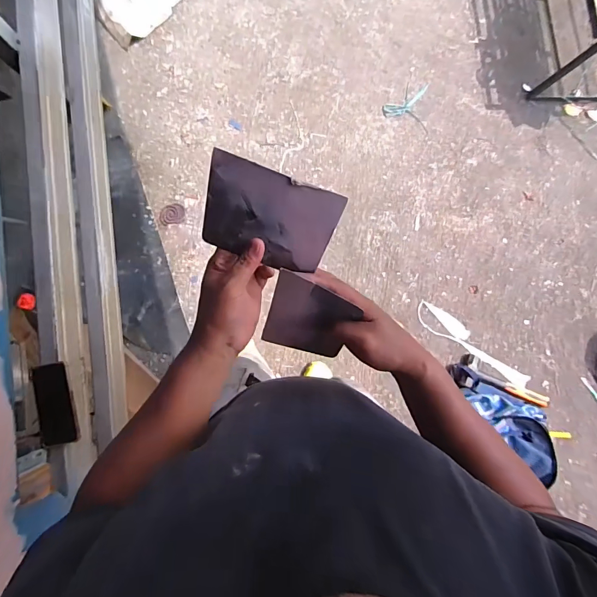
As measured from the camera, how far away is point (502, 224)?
66.17 inches

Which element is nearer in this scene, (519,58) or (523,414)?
(523,414)

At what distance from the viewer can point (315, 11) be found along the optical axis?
5.556 ft

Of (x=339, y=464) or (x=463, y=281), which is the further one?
(x=463, y=281)

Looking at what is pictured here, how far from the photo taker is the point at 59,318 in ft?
2.817

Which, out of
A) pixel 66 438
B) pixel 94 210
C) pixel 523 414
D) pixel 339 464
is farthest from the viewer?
pixel 523 414

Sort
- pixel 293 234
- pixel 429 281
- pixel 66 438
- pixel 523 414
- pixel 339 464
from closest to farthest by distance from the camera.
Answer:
pixel 339 464
pixel 293 234
pixel 66 438
pixel 523 414
pixel 429 281

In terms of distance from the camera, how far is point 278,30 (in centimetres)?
168.9

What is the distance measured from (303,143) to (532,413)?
138.1cm

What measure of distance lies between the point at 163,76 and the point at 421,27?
116.4cm

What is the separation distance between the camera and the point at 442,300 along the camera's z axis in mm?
1618

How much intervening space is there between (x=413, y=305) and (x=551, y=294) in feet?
2.010

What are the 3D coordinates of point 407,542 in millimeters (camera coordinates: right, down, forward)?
(67, 148, 237)

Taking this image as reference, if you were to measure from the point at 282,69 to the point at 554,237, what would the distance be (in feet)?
4.572

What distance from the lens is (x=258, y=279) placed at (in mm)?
475

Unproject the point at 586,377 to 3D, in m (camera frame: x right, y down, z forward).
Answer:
(1.179, 0.323, 1.593)

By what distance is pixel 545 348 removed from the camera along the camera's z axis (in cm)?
161.1

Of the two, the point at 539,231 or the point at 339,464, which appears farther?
the point at 539,231

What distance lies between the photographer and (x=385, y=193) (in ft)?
5.437

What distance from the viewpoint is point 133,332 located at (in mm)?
1615

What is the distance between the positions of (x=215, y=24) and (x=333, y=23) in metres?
0.512

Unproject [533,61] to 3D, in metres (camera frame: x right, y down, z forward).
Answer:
(1.080, -1.088, 1.788)

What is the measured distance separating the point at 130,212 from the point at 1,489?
1228 mm
